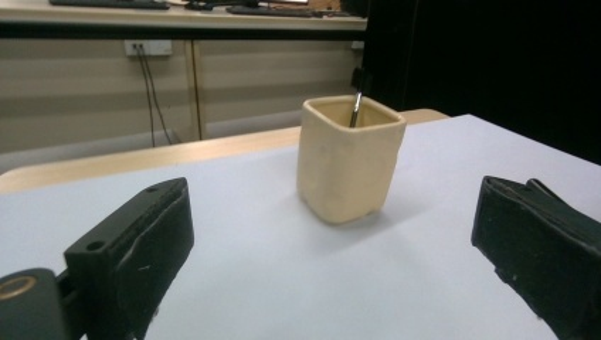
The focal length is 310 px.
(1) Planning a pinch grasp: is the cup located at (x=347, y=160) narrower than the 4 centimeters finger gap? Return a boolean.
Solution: false
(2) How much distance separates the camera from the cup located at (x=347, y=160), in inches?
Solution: 10.6 inches
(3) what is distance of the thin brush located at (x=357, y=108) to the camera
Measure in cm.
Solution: 32.8 centimeters
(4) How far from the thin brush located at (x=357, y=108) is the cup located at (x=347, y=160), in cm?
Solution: 8.5 centimeters
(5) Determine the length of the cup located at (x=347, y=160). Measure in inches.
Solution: 5.3 inches
